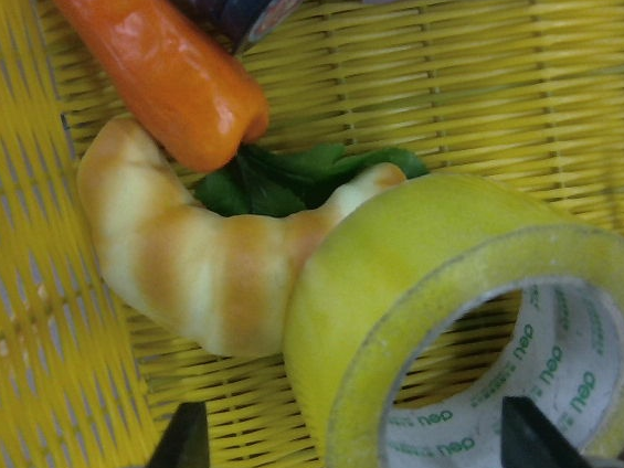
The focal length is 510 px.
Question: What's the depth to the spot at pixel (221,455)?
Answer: I'd estimate 22 centimetres.

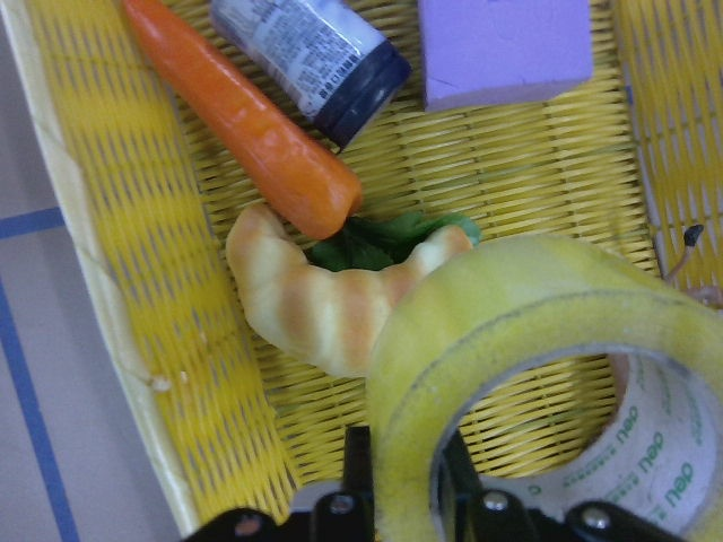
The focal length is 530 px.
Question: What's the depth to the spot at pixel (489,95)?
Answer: I'd estimate 22 centimetres.

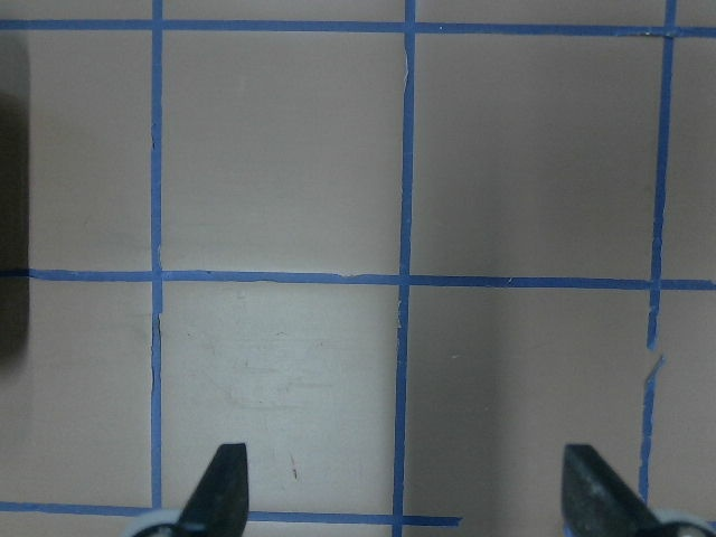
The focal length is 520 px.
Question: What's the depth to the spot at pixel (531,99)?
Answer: I'd estimate 49 centimetres.

